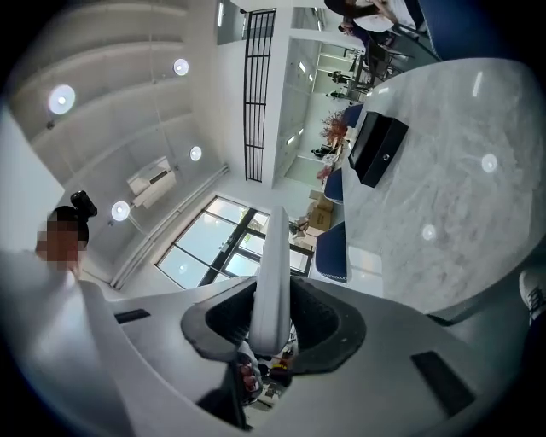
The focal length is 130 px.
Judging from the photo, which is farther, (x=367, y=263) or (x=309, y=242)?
(x=309, y=242)

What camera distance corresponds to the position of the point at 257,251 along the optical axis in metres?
3.867

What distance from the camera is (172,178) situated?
363.8 cm

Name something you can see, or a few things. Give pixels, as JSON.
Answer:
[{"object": "remote", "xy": [274, 257]}]

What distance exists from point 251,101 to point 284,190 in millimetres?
3345

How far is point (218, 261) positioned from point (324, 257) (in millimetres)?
3709

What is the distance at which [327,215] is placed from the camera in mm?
3332

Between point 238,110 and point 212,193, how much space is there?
3.126m

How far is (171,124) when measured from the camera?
298.3 centimetres

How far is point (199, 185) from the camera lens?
14.814ft

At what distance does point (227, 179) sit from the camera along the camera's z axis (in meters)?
5.301

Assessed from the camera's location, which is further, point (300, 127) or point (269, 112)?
point (300, 127)

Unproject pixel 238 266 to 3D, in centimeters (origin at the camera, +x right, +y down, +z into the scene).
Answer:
(-104.5, 147.8, 354.3)

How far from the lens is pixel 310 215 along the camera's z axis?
3.465 metres

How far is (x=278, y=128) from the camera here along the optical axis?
3535 mm

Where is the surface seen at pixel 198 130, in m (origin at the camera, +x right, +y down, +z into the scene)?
(-2.892, -3.265, 3.971)

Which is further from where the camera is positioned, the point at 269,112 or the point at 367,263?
the point at 269,112

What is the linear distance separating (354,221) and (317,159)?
6.521 m
